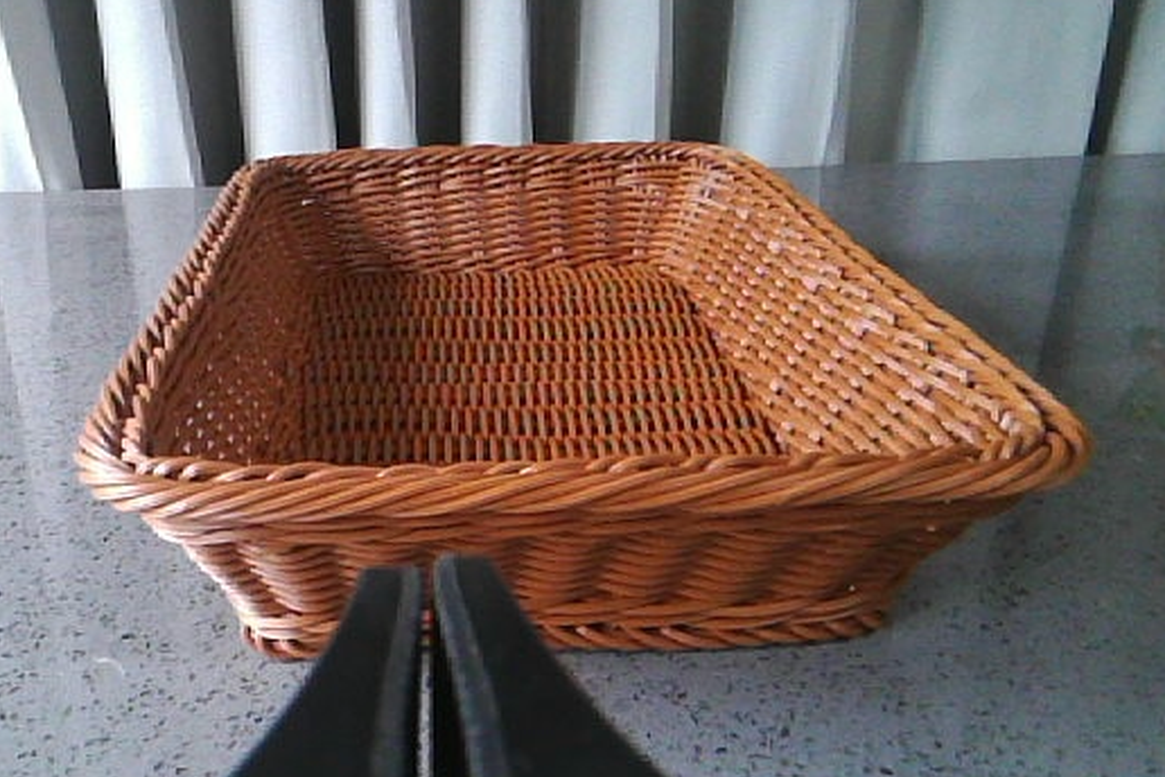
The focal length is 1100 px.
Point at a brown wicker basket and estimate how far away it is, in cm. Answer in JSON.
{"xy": [610, 369], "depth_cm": 44.5}
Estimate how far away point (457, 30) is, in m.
0.750
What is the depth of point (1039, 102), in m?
0.758
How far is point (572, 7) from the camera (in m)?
0.740
